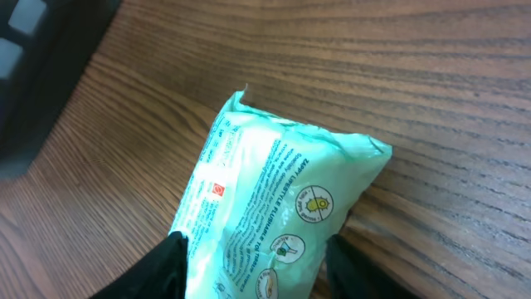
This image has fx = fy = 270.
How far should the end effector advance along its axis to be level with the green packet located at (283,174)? 0.6 inches
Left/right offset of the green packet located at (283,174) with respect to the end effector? Right by 0.3 inches
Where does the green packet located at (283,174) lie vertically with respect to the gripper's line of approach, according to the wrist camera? Up by 0.8 inches
